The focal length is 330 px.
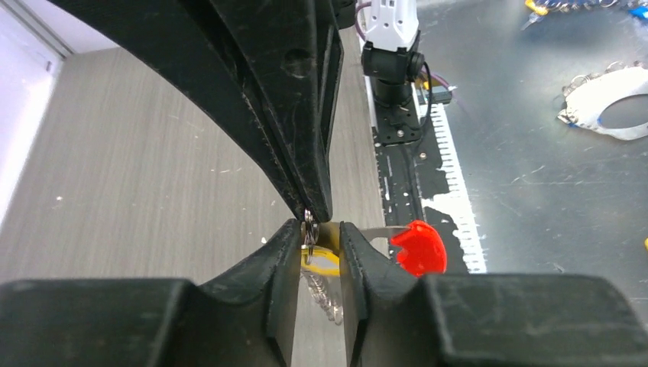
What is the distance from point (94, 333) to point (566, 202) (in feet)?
1.908

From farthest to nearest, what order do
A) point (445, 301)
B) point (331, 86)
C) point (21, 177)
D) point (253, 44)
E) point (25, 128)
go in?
1. point (25, 128)
2. point (21, 177)
3. point (331, 86)
4. point (253, 44)
5. point (445, 301)

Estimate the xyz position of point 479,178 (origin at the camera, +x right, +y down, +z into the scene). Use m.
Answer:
(0.242, -0.011, 0.512)

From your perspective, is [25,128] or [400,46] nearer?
[400,46]

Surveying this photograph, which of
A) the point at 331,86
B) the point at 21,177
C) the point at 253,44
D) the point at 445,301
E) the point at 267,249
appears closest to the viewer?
the point at 445,301

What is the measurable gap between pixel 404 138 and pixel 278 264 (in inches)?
19.58

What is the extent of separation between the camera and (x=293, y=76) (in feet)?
0.291

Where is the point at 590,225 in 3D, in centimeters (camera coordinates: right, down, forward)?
(37.3, 5.5, 45.7)

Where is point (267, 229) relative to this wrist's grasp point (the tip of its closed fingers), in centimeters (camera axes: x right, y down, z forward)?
(-8.8, 5.3, 38.1)

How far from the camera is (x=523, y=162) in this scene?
0.511 metres

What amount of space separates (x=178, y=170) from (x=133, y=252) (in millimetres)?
160

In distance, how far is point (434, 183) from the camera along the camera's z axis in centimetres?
51.8

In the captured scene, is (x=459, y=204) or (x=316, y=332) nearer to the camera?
(x=316, y=332)

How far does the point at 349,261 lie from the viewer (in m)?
0.093

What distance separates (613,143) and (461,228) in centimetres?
27.5

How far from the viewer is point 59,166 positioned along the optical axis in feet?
2.145

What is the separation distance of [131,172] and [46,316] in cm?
67.9

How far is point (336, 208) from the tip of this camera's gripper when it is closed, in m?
0.380

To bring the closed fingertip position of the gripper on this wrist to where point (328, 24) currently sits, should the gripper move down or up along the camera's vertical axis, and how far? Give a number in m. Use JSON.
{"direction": "up", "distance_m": 0.074}

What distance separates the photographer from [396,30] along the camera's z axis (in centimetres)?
43.6

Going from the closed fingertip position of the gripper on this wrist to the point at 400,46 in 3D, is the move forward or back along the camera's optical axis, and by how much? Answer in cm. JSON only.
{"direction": "forward", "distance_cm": 30.3}

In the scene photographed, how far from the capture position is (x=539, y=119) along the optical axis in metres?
0.537

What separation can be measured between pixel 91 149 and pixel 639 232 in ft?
3.065

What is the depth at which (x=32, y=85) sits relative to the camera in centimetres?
74.0

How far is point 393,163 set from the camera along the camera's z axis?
546mm

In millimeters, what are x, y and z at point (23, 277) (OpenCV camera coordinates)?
(-514, 157, 559)
